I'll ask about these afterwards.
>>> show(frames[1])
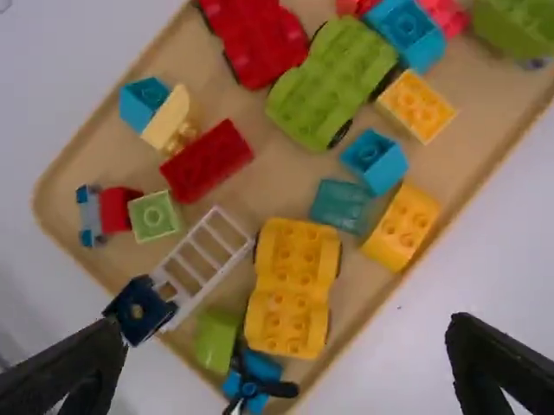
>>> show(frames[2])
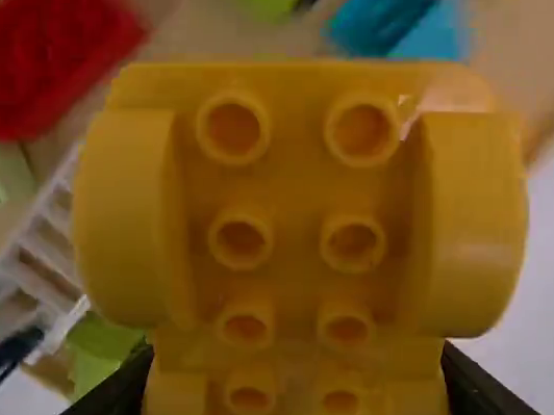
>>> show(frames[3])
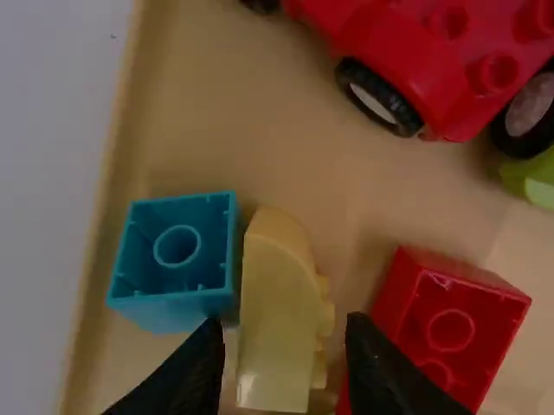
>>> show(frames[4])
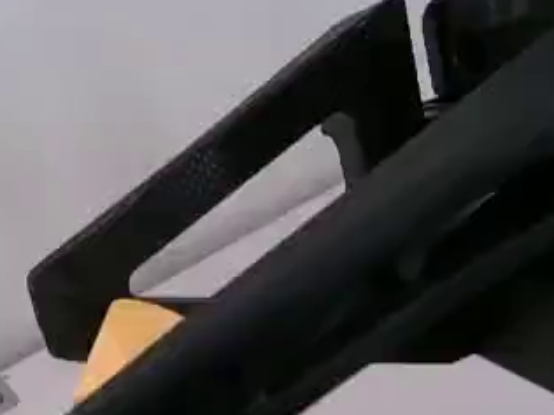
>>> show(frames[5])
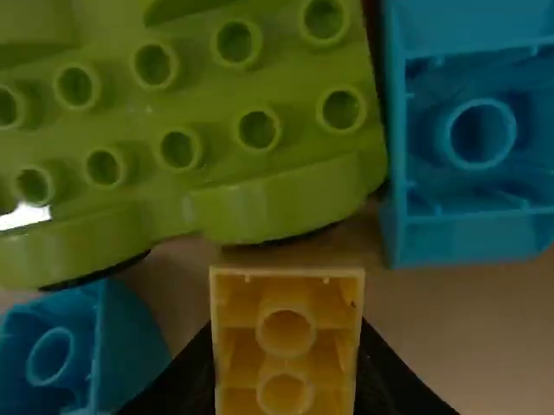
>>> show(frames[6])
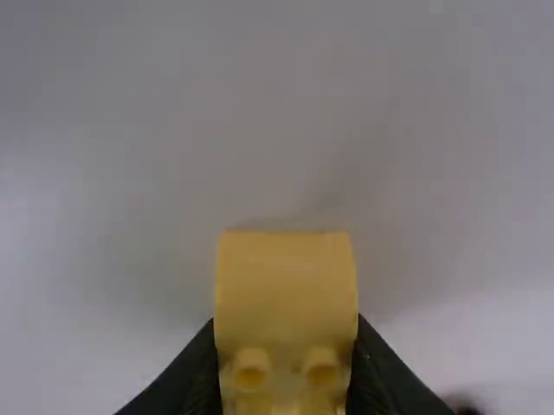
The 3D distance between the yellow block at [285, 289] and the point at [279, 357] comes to 0.015 metres.
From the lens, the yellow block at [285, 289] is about 0.073 metres away.
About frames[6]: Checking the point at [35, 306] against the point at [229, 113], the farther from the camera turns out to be the point at [35, 306].
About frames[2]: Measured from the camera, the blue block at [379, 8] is 0.135 metres away.
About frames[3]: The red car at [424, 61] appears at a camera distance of 0.072 metres.
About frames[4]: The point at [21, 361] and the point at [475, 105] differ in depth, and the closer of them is the point at [475, 105].
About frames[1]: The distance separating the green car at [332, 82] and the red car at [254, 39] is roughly 0.067 metres.
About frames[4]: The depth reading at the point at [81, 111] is 0.428 metres.
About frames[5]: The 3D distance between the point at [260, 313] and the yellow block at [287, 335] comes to 0.009 metres.
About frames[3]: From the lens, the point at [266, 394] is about 0.088 metres away.
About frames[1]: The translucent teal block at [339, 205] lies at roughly 0.250 metres from the camera.
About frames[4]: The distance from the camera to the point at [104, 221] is 0.109 metres.
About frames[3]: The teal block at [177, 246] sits 0.093 metres from the camera.
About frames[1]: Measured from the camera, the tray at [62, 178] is 0.284 metres away.
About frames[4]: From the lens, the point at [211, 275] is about 0.536 metres away.
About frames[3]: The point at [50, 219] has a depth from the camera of 0.117 metres.
